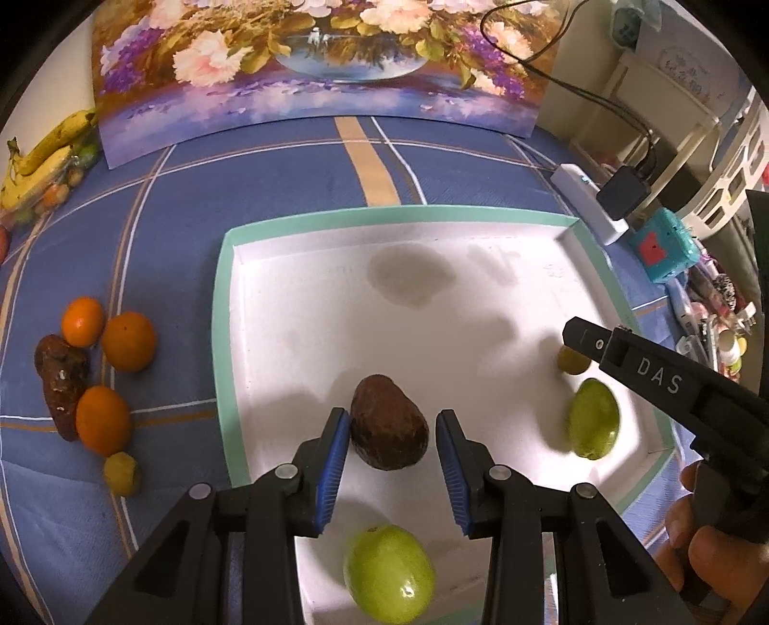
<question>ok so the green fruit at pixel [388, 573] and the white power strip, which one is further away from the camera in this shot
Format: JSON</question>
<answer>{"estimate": "white power strip"}</answer>
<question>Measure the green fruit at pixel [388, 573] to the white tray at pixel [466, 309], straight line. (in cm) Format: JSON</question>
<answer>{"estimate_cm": 15.7}</answer>
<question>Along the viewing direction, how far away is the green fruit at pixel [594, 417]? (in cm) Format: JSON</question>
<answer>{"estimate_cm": 13.9}</answer>
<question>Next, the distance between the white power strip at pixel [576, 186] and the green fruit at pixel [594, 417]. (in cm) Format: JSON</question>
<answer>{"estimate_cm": 29.7}</answer>
